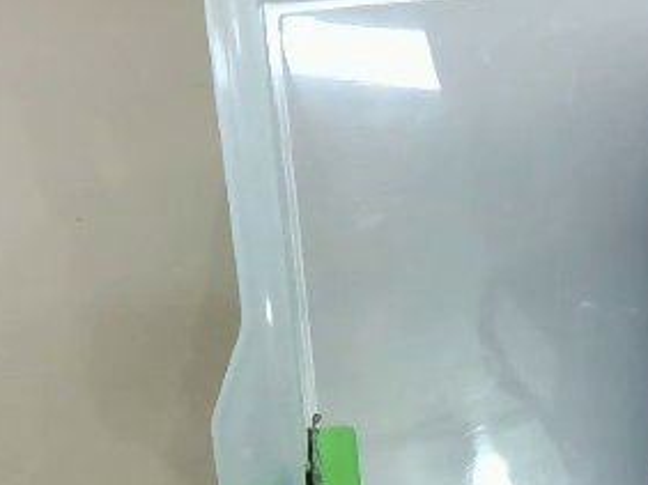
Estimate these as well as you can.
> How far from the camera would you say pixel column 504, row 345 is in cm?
20.4 centimeters
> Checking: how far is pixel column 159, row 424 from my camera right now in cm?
23.6 centimeters
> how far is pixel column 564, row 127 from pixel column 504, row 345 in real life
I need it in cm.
5.6 centimeters
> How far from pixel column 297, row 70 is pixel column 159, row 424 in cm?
11.6 centimeters
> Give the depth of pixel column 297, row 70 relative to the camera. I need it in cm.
17.7 centimeters
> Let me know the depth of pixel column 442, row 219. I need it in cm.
19.3 centimeters
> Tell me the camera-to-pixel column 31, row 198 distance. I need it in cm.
22.1 centimeters
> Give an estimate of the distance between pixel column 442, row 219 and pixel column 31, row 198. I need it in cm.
11.2 centimeters
